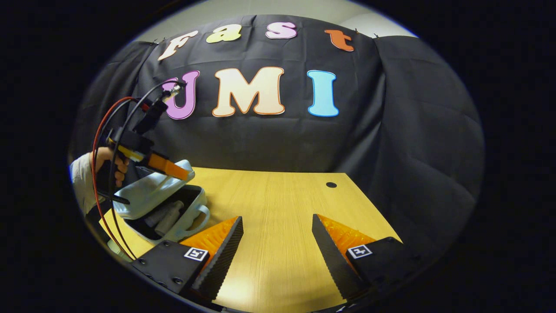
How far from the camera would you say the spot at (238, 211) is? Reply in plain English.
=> Its depth is about 455 mm.
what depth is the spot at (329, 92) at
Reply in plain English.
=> About 619 mm from the camera.
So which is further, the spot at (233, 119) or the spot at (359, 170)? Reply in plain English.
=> The spot at (359, 170) is further away.
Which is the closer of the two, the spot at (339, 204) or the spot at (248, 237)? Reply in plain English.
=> Closer: the spot at (248, 237)
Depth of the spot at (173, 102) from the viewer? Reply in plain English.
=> It's roughly 568 mm from the lens.
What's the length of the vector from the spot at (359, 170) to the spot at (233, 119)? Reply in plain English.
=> Approximately 822 mm.
